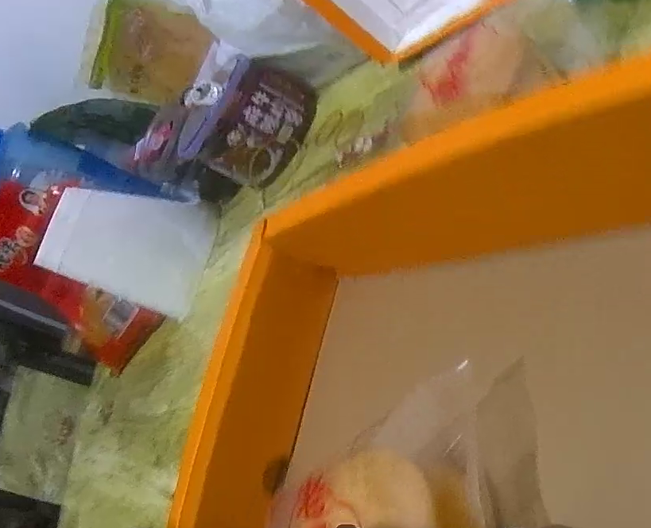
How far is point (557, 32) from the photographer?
0.23m

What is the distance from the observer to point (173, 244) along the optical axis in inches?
22.12

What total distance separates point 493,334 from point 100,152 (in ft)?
2.02

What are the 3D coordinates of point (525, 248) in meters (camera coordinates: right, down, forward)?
(0.075, -0.008, 0.217)

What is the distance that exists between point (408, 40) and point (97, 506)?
1.899ft

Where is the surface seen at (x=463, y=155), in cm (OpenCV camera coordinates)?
(4.4, -3.7, 19.1)

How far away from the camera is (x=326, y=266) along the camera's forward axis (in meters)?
0.31

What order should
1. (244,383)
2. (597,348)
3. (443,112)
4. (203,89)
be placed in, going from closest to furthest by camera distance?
(597,348), (443,112), (244,383), (203,89)

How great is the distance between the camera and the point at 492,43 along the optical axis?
233 mm

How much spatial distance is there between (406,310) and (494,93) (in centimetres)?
10.2

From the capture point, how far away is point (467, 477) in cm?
14.0

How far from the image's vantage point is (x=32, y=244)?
25.51 inches

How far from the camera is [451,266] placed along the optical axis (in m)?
0.25

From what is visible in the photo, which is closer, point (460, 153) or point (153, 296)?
point (460, 153)

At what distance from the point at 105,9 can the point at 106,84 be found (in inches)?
5.11

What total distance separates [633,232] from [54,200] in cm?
59.7

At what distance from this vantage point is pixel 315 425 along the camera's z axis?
0.28 metres

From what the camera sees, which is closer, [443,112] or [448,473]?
[448,473]

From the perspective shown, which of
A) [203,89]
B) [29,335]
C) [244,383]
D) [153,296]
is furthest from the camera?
[29,335]

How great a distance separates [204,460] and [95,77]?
22.16 inches

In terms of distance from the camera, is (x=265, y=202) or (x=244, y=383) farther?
(x=265, y=202)

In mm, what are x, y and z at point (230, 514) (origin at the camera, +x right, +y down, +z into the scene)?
(-47, 112, 254)

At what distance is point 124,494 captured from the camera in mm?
540
